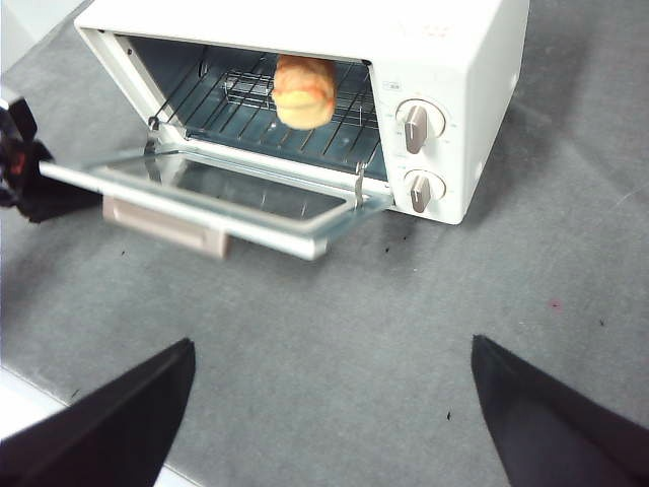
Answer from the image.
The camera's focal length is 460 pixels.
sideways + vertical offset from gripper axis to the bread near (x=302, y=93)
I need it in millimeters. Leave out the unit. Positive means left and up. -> 25, 49
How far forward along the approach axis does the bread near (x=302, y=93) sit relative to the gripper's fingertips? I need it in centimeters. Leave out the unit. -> 29
